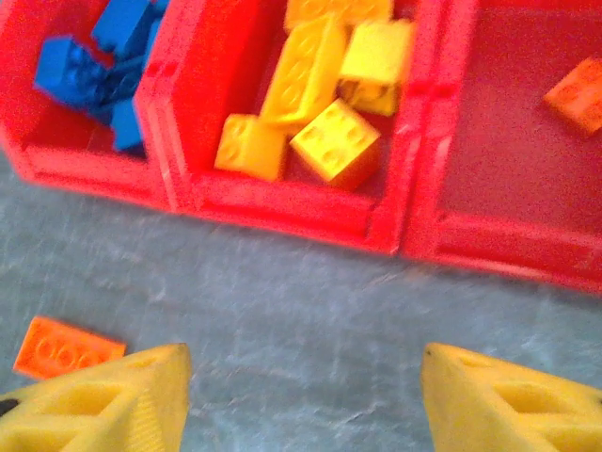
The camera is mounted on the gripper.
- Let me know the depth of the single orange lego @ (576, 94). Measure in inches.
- Approx. 7.7 inches
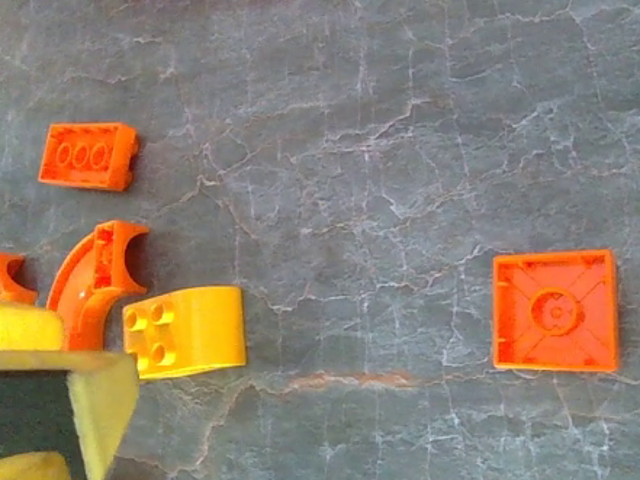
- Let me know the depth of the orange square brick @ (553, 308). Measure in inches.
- Approx. 6.0 inches
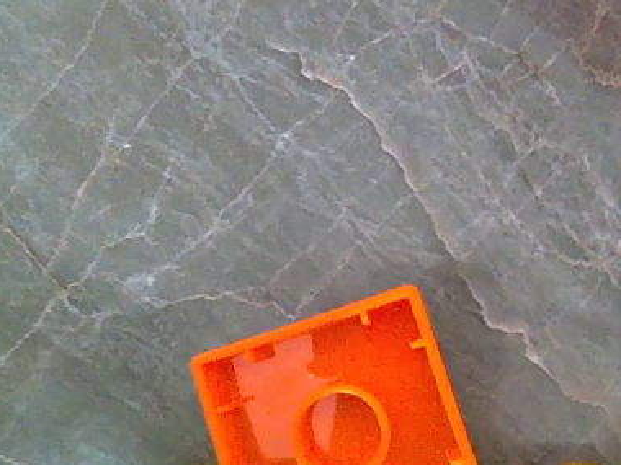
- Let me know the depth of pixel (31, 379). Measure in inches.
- Approx. 4.1 inches
